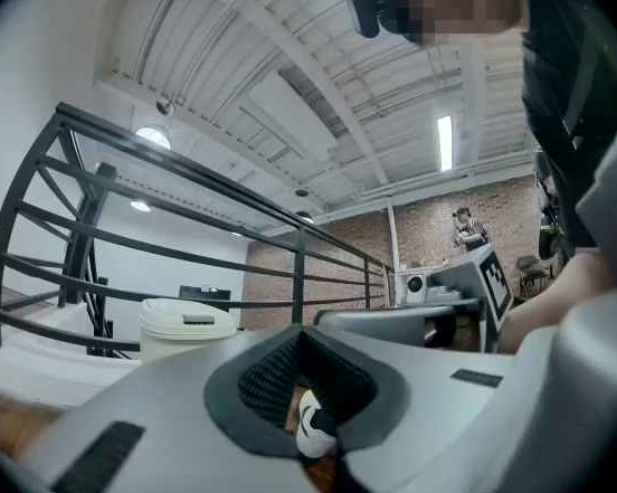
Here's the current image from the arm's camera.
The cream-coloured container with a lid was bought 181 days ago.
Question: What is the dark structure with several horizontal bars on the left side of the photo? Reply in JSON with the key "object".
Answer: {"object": "railing"}

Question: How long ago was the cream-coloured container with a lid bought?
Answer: 181 days ago

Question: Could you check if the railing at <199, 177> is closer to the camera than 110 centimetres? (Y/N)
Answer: Y

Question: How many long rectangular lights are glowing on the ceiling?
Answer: One light

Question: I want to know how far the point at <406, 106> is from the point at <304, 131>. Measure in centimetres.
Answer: 191

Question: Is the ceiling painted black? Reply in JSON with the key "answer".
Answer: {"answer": "no"}

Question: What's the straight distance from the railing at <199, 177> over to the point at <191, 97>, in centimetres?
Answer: 300

